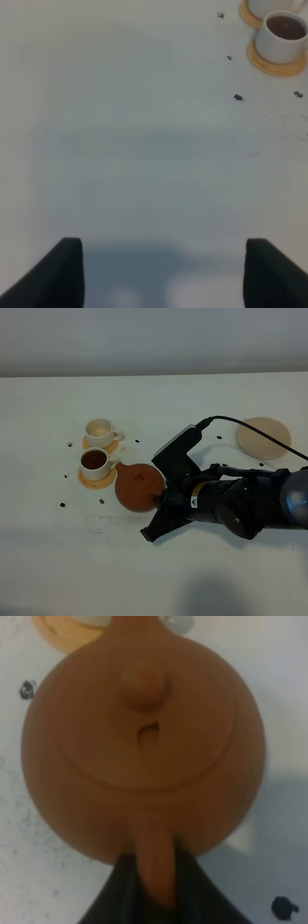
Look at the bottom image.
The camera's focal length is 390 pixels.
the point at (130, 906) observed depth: 3 inches
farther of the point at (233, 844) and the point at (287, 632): The point at (287, 632)
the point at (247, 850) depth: 7 inches
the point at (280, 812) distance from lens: 7 inches
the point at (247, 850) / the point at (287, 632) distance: 5 inches
